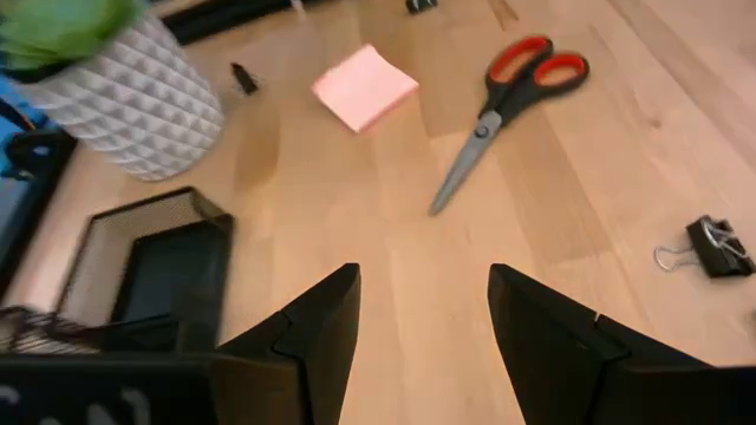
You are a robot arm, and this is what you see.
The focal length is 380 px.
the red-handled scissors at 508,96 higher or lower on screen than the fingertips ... higher
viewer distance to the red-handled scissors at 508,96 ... 310 mm
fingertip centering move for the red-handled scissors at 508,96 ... right 92 mm / up 42 mm
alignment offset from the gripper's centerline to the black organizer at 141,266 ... left 221 mm / down 98 mm
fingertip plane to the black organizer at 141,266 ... 199 mm
